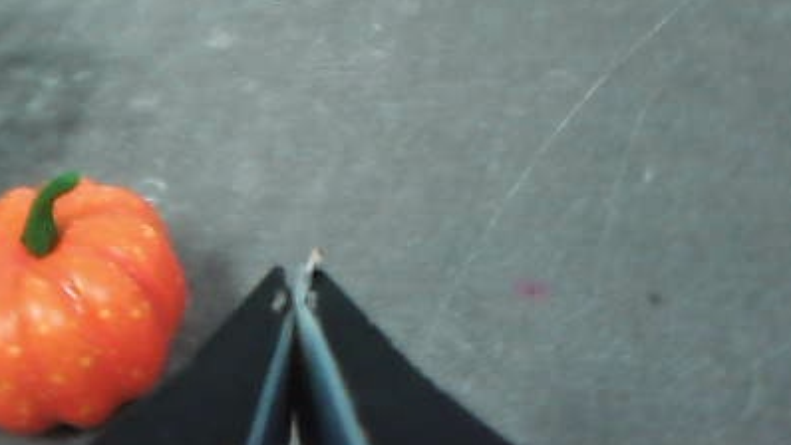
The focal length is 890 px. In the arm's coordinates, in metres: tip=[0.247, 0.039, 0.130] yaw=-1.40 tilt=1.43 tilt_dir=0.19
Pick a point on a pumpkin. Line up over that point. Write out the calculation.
Pumpkin: at (48, 308)
Going straight down, the gripper lands: below the image
Offset right in the image ~ -0.080 m
Offset up in the image ~ 0.090 m
Image right, in the arm's axes = (cos(yaw), sin(yaw)) = (cos(-1.40), sin(-1.40)) = (0.170, -0.985)
Image up, in the arm's axes = (-sin(yaw), cos(yaw)) = (0.985, 0.170)
Move = offset right * image right + offset up * image up = -0.080 * (0.170, -0.985) + 0.090 * (0.985, 0.170) = (0.075, 0.094) m
Target = tip + move = (0.247, 0.039) + (0.075, 0.094) = (0.322, 0.133) m
Length of the move = sqrt(0.075**2 + 0.094**2) = 0.120 m
Lined up to begin with (within 0.02 m)? 0.120 >= 0.02, so no
